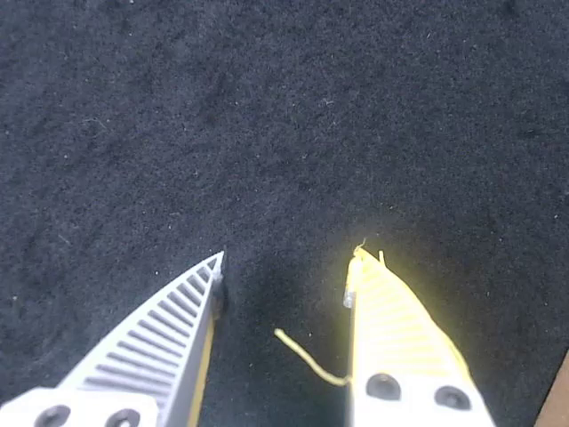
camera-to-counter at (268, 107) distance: 16.6 cm
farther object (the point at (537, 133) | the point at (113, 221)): the point at (537, 133)
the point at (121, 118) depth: 15.9 cm
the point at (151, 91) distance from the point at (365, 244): 10.5 cm
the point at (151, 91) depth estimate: 16.2 cm
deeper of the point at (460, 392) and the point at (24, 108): the point at (24, 108)
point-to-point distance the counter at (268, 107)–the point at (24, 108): 9.4 cm
